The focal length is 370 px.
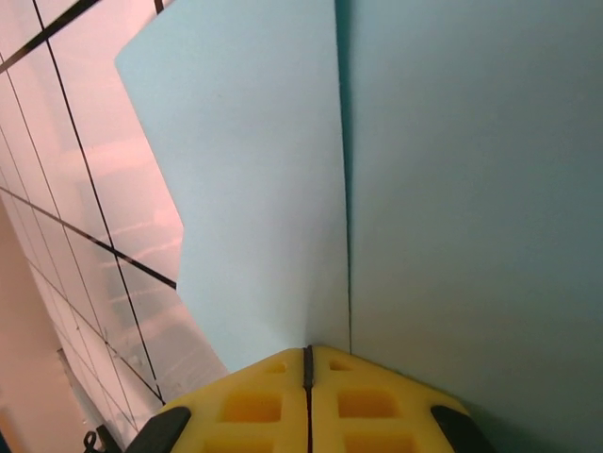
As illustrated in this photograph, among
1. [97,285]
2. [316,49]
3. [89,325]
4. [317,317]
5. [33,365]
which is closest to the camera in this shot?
[316,49]

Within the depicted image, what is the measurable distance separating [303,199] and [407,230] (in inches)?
0.90

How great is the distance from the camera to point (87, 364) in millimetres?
423

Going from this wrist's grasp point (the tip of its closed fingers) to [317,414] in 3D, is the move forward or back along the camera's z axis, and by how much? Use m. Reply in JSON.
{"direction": "back", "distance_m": 0.031}

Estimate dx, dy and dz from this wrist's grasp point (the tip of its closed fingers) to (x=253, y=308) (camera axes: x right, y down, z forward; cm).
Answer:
(-1.5, -1.3, 1.2)

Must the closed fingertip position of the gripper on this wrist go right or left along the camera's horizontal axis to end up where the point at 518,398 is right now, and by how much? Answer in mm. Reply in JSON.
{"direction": "right", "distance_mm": 33}

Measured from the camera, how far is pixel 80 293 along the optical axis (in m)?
0.300

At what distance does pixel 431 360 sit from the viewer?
6.9cm

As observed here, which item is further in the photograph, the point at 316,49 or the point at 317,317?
the point at 317,317

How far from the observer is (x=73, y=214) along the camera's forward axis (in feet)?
0.746

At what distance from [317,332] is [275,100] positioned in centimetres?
5.3

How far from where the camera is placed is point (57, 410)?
676mm

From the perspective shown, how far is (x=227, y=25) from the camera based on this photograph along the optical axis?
0.241 feet

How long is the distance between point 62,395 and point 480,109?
841 mm

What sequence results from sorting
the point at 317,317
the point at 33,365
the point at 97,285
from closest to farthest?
1. the point at 317,317
2. the point at 97,285
3. the point at 33,365

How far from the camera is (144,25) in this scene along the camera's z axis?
3.88 inches

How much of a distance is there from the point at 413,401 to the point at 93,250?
0.700 ft

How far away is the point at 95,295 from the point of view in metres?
0.261

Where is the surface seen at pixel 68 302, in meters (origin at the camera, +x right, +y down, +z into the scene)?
(-0.231, 0.071, 0.365)

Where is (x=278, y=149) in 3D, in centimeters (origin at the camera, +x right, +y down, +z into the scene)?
(-0.5, -1.6, 7.6)

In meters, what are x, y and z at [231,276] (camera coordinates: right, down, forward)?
(-0.020, 0.013, 0.108)

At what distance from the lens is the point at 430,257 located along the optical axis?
0.061 meters

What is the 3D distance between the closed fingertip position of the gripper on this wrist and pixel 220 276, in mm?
38

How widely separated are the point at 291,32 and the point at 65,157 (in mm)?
181

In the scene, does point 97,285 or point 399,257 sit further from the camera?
point 97,285

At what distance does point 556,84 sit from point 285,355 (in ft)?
0.227
